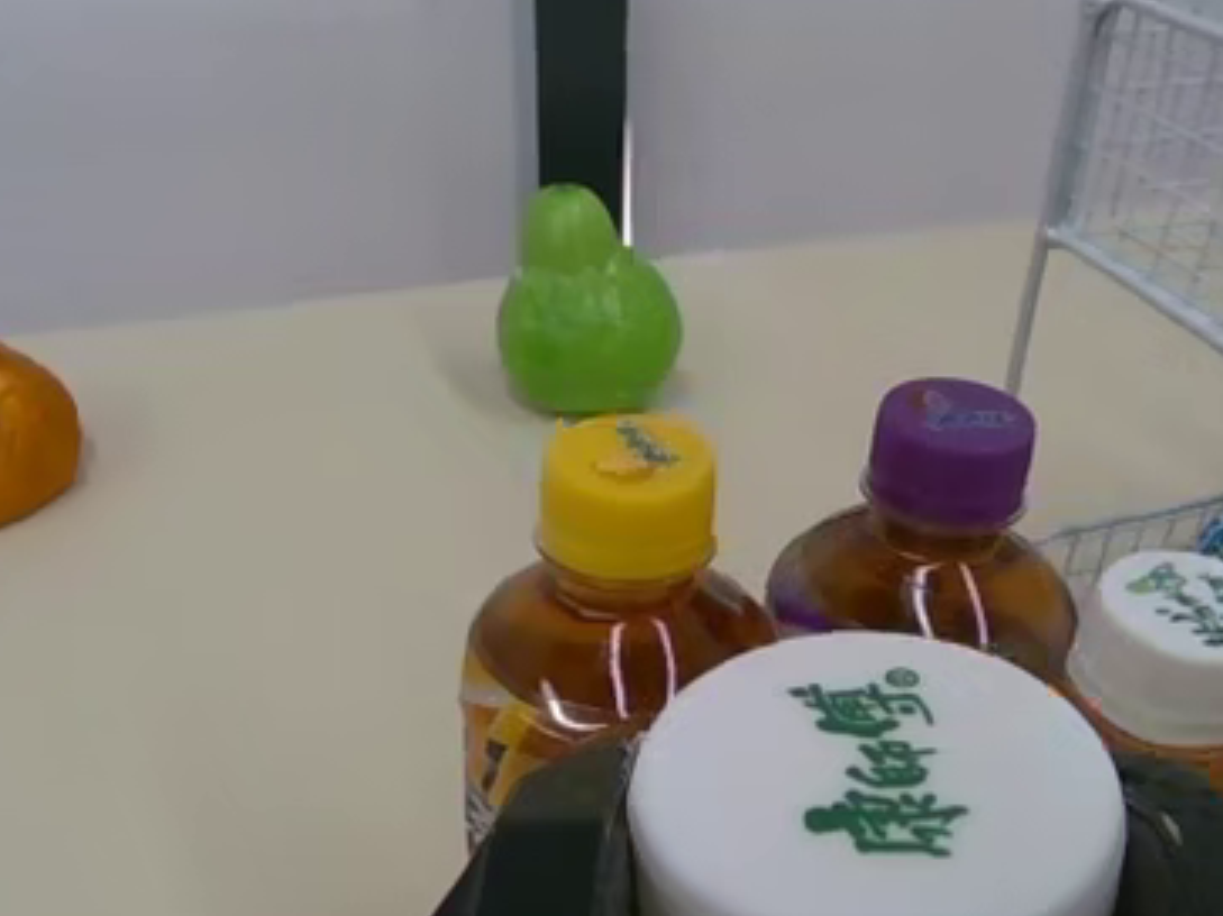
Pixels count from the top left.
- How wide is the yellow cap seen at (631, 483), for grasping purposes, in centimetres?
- 2.8 cm
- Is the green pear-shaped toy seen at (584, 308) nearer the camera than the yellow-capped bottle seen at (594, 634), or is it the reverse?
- the yellow-capped bottle
